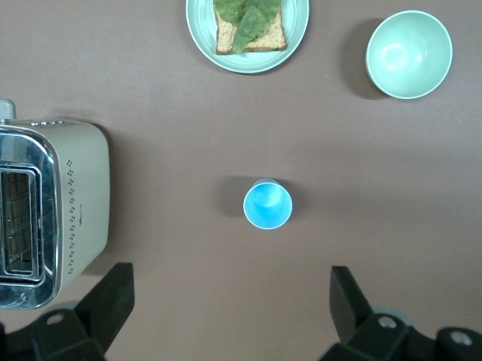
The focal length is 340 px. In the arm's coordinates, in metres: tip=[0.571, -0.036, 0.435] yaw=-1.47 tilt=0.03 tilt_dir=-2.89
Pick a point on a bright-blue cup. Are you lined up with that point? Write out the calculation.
Bright-blue cup: at (266, 202)
Spot straight below the gripper: (247, 163)
Error right in the image ≈ 0.034 m
Error up in the image ≈ -0.067 m
Image right, in the arm's axes = (cos(yaw), sin(yaw)) = (cos(-1.47), sin(-1.47)) = (0.101, -0.995)
Image up, in the arm's axes = (-sin(yaw), cos(yaw)) = (0.995, 0.101)
Move = error right × image right + error up × image up = 0.034 × (0.101, -0.995) + (-0.067) × (0.995, 0.101) = (-0.063, -0.041) m
Goal = tip + move = (0.571, -0.036) + (-0.063, -0.041) = (0.508, -0.077) m
Length of the move = √((-0.063)² + (-0.041)²) = 0.075 m
Lined up (within 0.02 m)? 0.075 ≥ 0.02, so no
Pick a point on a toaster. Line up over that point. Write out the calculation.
Toaster: at (42, 184)
Spot straight below the gripper: (247, 163)
Error right in the image ≈ -0.258 m
Error up in the image ≈ 0.001 m
Image right, in the arm's axes = (cos(yaw), sin(yaw)) = (cos(-1.47), sin(-1.47)) = (0.101, -0.995)
Image up, in the arm's axes = (-sin(yaw), cos(yaw)) = (0.995, 0.101)
Move = error right × image right + error up × image up = -0.258 × (0.101, -0.995) + 0.001 × (0.995, 0.101) = (-0.025, 0.257) m
Goal = tip + move = (0.571, -0.036) + (-0.025, 0.257) = (0.546, 0.221) m
Length of the move = √((-0.025)² + 0.257²) = 0.258 m
Lined up to begin with (within 0.02 m)? 0.258 ≥ 0.02, so no
